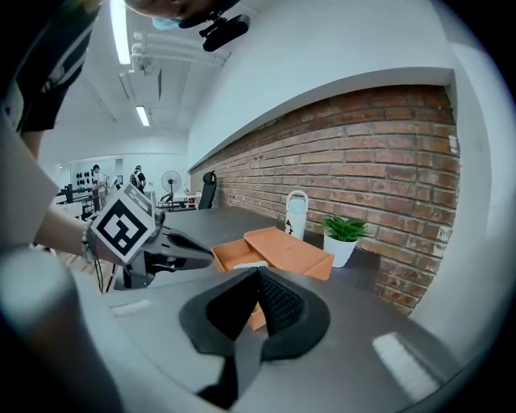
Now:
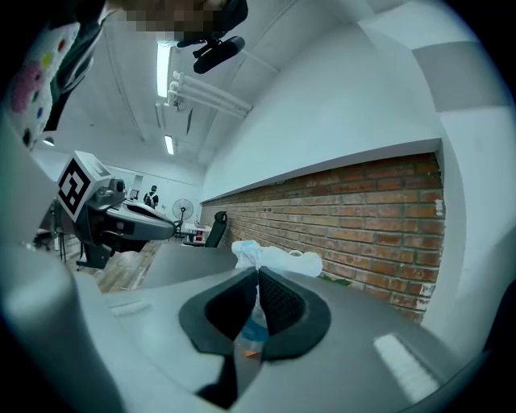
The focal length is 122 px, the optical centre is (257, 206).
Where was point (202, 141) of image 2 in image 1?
[178, 103]
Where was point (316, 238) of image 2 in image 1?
[318, 178]
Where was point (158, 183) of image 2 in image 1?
[140, 161]
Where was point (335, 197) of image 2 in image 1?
[337, 129]
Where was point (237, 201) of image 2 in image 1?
[224, 157]
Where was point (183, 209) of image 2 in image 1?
[171, 181]
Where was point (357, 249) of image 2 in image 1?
[367, 186]
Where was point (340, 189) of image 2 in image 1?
[342, 120]
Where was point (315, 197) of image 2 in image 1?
[313, 132]
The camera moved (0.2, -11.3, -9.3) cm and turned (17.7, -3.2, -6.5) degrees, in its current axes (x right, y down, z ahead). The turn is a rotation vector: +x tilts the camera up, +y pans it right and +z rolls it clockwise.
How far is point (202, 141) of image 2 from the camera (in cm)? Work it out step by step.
Match in image 1: (178, 103)
Lens distortion: too large to triangulate
Estimated depth ≈ 331.6 cm
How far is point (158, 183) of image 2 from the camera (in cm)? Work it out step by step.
Match in image 1: (140, 161)
Lens distortion: too large to triangulate
Estimated depth ≈ 398.7 cm
